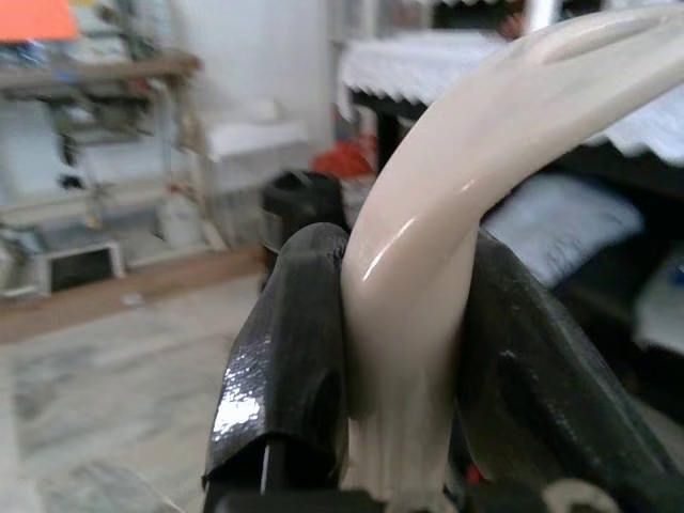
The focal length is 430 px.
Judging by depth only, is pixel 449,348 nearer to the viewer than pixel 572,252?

yes

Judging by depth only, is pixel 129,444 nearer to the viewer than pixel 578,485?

no

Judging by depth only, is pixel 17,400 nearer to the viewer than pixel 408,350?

no

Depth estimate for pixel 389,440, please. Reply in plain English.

Looks like 7.7 centimeters.

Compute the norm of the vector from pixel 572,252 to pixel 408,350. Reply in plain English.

It comes to 66.2 centimeters.

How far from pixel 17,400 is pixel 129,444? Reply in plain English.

Just about 35.8 centimeters.

